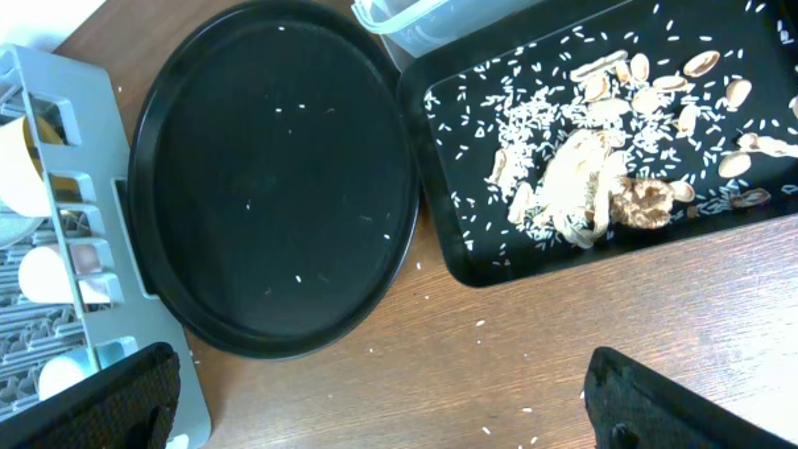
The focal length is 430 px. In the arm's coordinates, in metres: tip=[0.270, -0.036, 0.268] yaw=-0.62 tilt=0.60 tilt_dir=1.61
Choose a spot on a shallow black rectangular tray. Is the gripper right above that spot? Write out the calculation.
Shallow black rectangular tray: pixel (500, 248)
Going straight down, the gripper lands at: (513, 265)
Gap right in the picture ≈ -0.011 m
Gap up in the picture ≈ 0.013 m
Picture right, in the arm's axes = (cos(yaw), sin(yaw)) = (cos(-0.62), sin(-0.62)) = (0.814, -0.581)
Picture up, in the arm's axes = (-sin(yaw), cos(yaw)) = (0.581, 0.814)
Move = gap right · picture right + gap up · picture up = -0.011 · (0.814, -0.581) + 0.013 · (0.581, 0.814) = (-0.001, 0.017) m
Target = tip + move = (0.270, -0.036) + (-0.001, 0.017) = (0.269, -0.019) m
Distance to move = √((-0.001)² + 0.017²) = 0.017 m
Lined up (within 0.02 m)? 0.017 < 0.02, so yes
